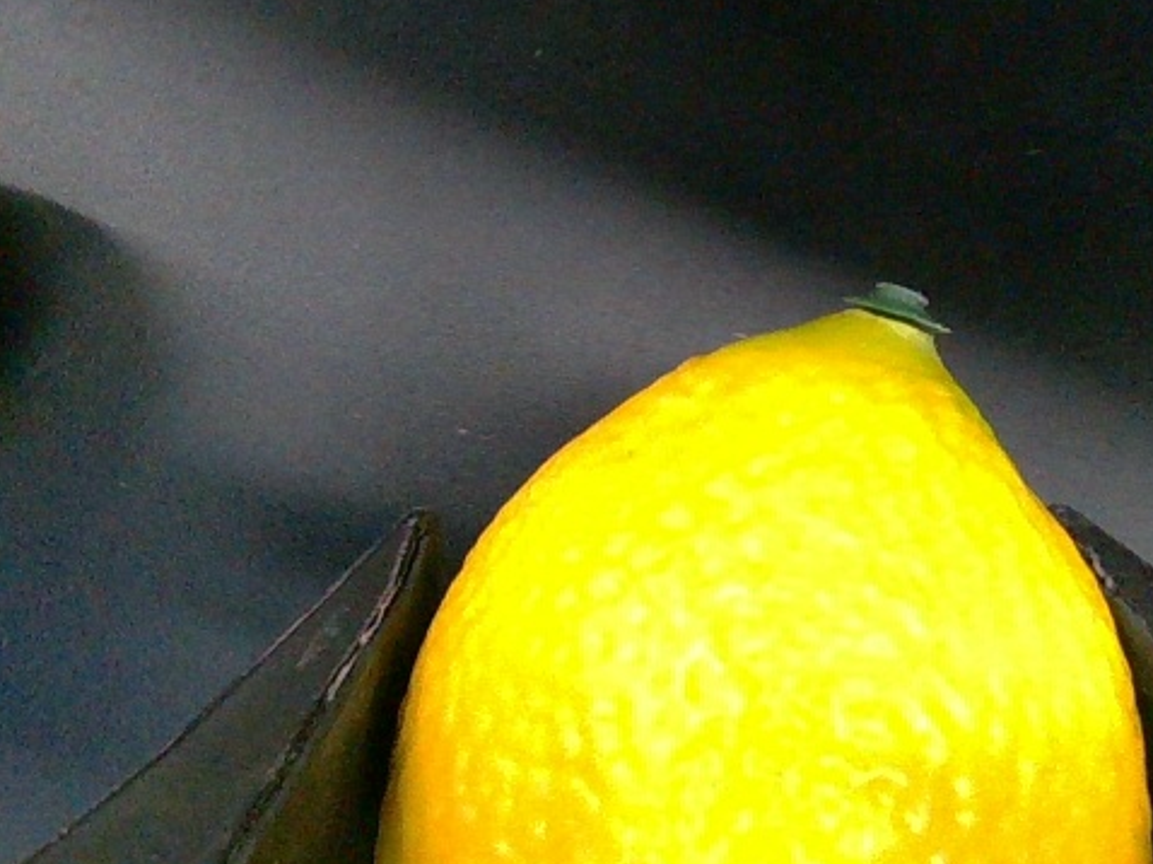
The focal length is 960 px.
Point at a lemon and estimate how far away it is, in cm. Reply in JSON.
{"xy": [773, 657], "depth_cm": 6.5}
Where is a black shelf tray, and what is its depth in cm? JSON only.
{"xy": [486, 102], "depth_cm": 18.5}
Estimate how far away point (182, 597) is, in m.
0.167
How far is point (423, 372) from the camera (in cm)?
17.7
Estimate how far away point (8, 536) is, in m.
0.167
